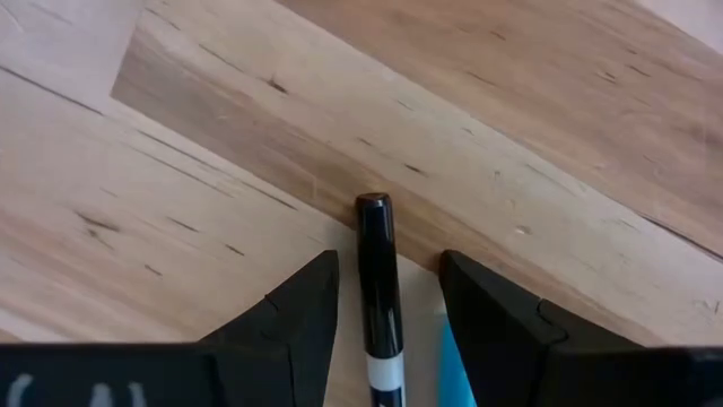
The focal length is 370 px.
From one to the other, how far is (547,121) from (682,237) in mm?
59

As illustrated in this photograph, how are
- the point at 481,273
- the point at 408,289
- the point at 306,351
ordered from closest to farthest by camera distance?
1. the point at 306,351
2. the point at 481,273
3. the point at 408,289

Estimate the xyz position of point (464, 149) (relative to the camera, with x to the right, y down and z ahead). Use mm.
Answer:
(29, -17, 107)

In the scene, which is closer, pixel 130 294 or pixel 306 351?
pixel 306 351

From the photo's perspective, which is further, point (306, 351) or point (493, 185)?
point (493, 185)

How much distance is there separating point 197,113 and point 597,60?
11.3 centimetres

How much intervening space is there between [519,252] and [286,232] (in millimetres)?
74

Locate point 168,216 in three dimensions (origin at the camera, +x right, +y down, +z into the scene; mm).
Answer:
(-61, 3, 114)

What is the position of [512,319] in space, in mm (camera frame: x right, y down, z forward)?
(28, 21, 68)

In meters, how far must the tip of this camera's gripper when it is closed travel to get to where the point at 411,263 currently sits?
0.008

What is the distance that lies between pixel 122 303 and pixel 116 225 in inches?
1.12

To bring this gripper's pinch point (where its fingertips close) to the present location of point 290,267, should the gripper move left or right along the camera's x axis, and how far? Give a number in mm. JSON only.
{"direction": "left", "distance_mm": 34}

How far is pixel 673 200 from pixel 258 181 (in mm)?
126

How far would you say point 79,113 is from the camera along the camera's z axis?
4.18 inches

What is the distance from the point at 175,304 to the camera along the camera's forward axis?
12.3 centimetres

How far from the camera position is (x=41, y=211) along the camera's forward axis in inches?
4.53

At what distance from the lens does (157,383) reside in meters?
0.035

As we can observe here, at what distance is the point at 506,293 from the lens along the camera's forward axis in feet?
0.256

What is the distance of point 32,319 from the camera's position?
126 millimetres

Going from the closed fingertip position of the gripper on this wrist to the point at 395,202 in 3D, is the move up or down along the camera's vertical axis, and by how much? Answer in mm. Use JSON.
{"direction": "up", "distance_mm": 20}

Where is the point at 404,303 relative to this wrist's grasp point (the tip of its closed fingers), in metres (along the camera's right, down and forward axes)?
(0.003, 0.011, 0.006)

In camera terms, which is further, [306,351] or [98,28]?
[98,28]

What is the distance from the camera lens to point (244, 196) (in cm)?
11.2

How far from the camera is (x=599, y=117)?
10.3 cm

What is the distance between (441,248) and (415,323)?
0.084 feet

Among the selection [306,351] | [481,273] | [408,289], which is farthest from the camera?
[408,289]

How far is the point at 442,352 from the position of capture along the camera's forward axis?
11.6cm
